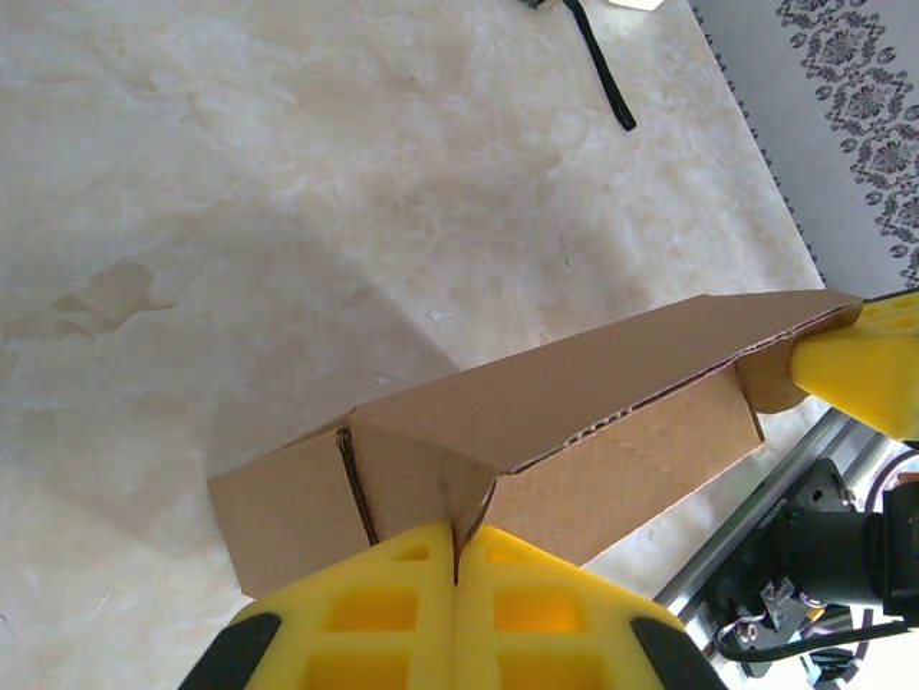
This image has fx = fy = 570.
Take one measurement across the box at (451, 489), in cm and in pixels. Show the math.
Real span ≈ 21.8 cm
Edge pixels: (232, 560), (789, 381)
Apparent span = √((789 − 232)² + (560 − 381)²) = 585 px
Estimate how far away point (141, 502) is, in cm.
22.9
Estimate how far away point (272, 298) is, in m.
0.277
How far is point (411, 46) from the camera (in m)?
0.364
